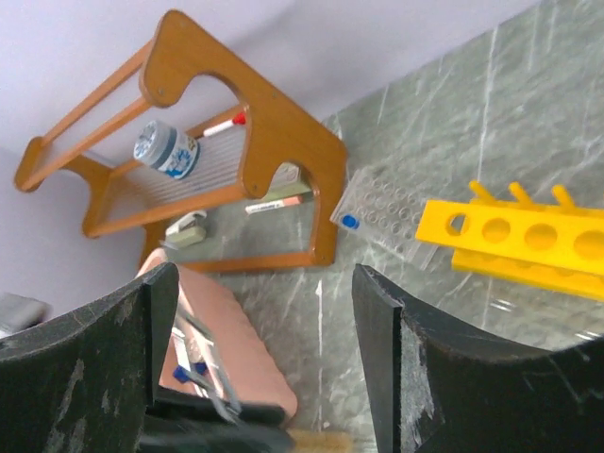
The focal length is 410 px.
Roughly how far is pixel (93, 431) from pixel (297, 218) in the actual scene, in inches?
~21.7 inches.

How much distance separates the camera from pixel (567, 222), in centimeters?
~30.1 centimeters.

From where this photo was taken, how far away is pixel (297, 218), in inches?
~24.7 inches.

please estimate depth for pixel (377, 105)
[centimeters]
~60.1 centimeters.

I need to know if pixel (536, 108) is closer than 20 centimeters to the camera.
No.

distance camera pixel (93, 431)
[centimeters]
~8.2 centimeters.

